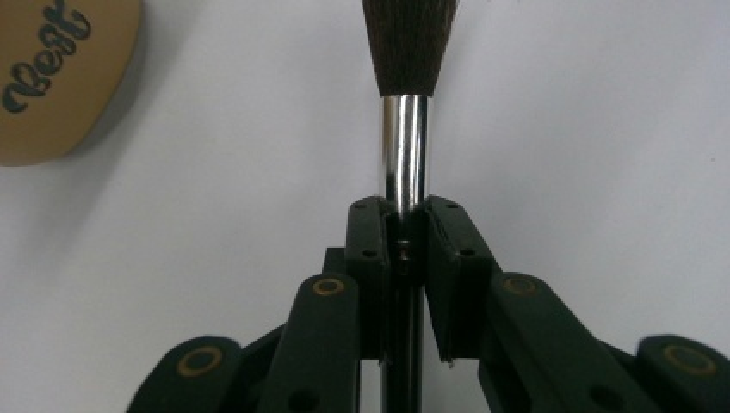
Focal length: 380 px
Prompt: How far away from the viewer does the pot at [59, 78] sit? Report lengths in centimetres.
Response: around 10.4 cm

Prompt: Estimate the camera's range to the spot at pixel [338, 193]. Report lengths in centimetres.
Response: around 13.0 cm

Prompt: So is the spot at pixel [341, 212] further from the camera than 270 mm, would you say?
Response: no

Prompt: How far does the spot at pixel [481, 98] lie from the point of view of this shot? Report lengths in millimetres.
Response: around 128 mm

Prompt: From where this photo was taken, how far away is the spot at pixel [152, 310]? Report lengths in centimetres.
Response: around 13.3 cm

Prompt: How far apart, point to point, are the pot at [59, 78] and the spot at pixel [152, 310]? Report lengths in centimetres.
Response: around 7.9 cm

